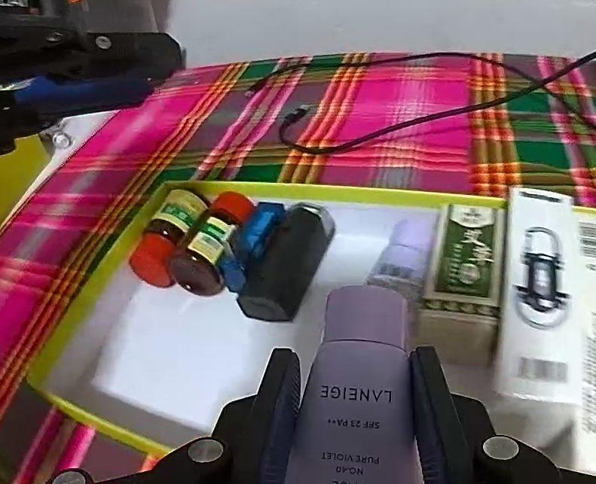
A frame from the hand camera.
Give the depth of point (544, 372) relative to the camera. 13.0 cm
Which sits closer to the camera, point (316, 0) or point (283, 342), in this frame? point (283, 342)
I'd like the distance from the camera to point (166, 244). 25.0 cm
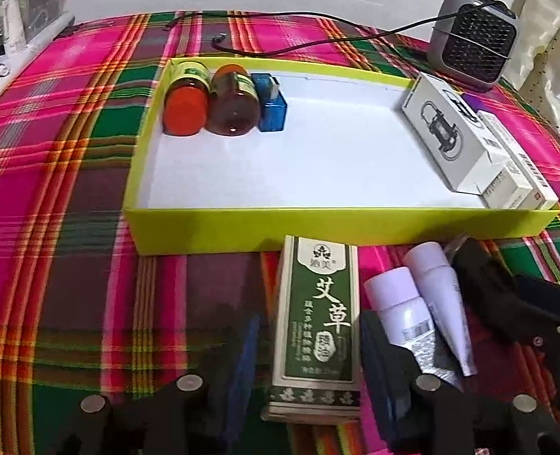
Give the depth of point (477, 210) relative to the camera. 16.2 cm
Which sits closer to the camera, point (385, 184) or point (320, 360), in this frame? point (320, 360)
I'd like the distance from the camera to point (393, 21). 62.0 cm
